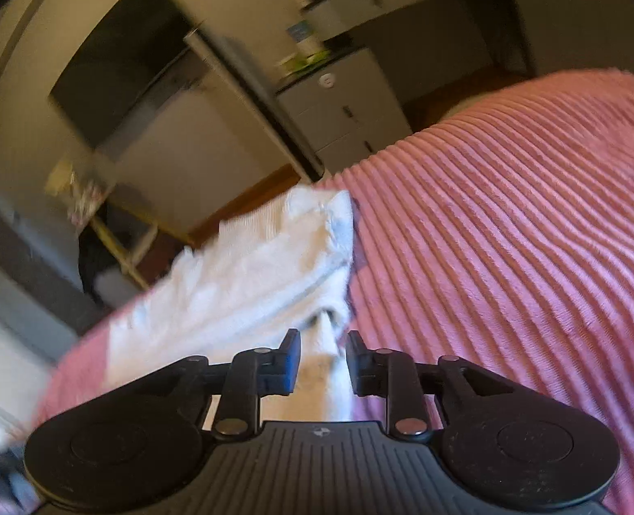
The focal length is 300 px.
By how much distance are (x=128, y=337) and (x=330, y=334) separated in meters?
0.347

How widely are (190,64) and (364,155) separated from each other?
1034 millimetres

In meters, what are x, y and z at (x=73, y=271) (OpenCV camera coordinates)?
(-2.149, 0.102, 2.042)

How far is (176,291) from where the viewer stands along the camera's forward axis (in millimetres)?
431

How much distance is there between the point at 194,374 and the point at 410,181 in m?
0.249

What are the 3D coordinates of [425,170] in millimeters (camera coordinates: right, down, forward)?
(101, -82, 265)

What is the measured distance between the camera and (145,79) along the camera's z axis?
1189 millimetres

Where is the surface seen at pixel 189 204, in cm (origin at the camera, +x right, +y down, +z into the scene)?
(-81.3, -33.9, 180.7)

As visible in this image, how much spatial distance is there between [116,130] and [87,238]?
72.1 centimetres

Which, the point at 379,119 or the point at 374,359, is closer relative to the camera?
the point at 374,359

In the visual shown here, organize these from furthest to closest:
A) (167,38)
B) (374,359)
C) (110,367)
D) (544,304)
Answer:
(167,38), (110,367), (544,304), (374,359)

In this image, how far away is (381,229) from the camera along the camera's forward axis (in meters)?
0.250

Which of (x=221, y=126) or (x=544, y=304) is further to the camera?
(x=221, y=126)

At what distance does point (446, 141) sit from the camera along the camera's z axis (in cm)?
27.7

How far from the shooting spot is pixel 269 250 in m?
0.288

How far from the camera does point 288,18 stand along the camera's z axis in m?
1.081

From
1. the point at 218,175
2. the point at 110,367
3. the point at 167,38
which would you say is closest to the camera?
the point at 110,367

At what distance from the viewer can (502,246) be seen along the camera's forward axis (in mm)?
173

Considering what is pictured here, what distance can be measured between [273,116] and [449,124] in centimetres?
111.2

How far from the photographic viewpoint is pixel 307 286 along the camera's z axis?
23.9cm

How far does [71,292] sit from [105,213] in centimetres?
125.3

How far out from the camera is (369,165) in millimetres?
330

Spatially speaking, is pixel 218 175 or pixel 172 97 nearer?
pixel 172 97
